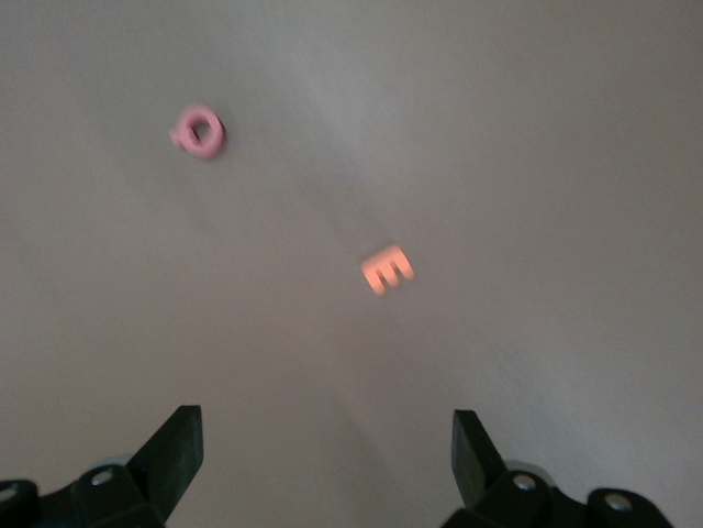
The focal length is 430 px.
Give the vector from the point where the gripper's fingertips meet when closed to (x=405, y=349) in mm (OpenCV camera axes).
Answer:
(47, -3, 147)

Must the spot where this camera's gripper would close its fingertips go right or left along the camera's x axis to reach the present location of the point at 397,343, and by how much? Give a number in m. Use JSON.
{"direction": "right", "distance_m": 0.041}

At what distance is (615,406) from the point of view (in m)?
0.30

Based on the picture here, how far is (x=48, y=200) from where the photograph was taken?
331 mm

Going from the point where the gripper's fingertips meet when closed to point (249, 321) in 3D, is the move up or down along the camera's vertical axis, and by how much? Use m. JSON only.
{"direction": "up", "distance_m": 0.022}

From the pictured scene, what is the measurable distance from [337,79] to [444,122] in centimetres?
8.2

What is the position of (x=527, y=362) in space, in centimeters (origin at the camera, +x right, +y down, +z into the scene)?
(12.4, 6.7, 30.4)

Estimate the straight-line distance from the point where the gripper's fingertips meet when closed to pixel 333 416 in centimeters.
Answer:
16.4

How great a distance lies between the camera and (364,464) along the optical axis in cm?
32.1

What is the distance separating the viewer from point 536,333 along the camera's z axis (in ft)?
0.99

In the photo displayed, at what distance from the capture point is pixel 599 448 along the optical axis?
0.30 metres

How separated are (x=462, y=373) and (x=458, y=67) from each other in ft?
0.71

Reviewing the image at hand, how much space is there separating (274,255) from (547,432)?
0.24 m

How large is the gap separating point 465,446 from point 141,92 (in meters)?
0.33

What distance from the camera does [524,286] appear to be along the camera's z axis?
0.30 meters

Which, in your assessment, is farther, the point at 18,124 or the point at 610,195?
the point at 18,124

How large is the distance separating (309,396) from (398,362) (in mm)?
72

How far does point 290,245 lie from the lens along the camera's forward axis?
31.4 cm

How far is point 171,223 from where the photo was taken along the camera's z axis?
322 mm

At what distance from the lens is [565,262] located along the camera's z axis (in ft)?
0.97

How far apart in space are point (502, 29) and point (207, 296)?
0.28 meters

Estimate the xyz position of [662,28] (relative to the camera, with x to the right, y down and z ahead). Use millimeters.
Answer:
(204, -160, 281)

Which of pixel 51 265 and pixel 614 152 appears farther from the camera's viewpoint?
pixel 51 265

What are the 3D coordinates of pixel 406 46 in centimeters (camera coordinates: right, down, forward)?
(3.6, -15.6, 29.7)

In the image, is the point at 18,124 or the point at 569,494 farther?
the point at 18,124
